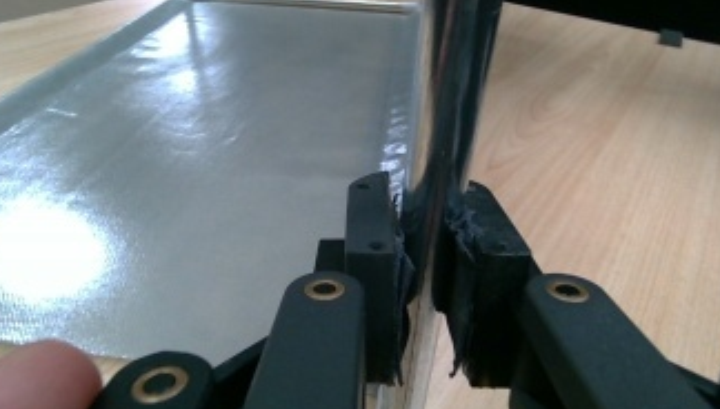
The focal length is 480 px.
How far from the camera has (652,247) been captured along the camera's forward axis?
0.226 metres

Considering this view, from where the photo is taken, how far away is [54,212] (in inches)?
9.32

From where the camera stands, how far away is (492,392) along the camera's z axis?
16.5 centimetres

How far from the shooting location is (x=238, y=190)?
255 millimetres

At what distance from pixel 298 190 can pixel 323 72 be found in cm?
15.8

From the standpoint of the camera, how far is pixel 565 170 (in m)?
0.278

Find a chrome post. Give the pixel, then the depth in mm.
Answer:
[445, 110], 77 mm

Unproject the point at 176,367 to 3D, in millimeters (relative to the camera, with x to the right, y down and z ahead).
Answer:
(-23, 21, 61)

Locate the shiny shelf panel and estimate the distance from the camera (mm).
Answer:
(172, 154), 281 mm

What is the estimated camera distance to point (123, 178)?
26.1 cm

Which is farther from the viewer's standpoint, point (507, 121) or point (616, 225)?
point (507, 121)

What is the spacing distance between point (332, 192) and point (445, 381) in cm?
12.0

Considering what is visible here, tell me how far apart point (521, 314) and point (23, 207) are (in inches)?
9.89

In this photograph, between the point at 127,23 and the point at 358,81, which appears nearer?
the point at 358,81

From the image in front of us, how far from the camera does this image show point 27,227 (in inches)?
8.91

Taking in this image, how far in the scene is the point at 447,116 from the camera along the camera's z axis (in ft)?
0.254

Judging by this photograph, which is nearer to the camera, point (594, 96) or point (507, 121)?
point (507, 121)

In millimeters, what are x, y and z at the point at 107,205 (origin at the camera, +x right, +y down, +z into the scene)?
(-126, 1, 242)

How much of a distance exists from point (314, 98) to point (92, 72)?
0.177 metres
